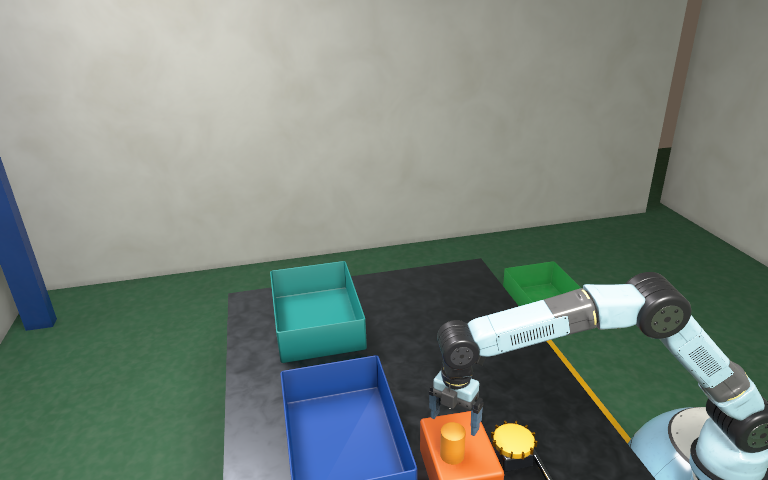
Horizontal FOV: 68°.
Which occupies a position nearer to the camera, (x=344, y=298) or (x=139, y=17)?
(x=344, y=298)

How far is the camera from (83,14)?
11.006 feet

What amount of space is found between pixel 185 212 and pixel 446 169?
191.9 centimetres

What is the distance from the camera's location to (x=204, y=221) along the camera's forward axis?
4080 millimetres

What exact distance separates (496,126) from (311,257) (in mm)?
1702

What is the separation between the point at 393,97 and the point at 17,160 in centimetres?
246.1

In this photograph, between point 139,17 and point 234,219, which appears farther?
point 234,219

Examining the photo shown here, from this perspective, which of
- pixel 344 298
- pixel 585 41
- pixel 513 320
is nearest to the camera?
pixel 513 320

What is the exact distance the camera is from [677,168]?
4.83 m

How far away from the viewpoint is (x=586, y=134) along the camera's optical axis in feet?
14.63

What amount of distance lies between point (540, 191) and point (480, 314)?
267.2cm

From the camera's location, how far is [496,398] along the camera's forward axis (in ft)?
5.80

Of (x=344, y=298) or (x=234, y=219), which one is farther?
(x=234, y=219)

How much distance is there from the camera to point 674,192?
4906 millimetres

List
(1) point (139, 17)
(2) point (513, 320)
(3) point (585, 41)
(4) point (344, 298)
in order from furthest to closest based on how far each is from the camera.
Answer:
(3) point (585, 41) > (1) point (139, 17) > (4) point (344, 298) > (2) point (513, 320)

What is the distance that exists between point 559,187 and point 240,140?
251.2 cm

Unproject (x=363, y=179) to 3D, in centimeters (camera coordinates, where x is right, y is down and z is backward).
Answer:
(-15.1, -44.4, -421.0)

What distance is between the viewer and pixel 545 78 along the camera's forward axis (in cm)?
417.8

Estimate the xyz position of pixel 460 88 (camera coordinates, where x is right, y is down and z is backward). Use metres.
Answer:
(0.543, -1.075, -4.067)

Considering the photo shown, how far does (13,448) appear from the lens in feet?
9.04

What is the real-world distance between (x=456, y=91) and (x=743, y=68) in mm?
2037

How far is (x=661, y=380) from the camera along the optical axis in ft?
10.02

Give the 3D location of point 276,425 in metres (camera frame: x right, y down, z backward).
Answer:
(-0.317, 0.548, -1.692)
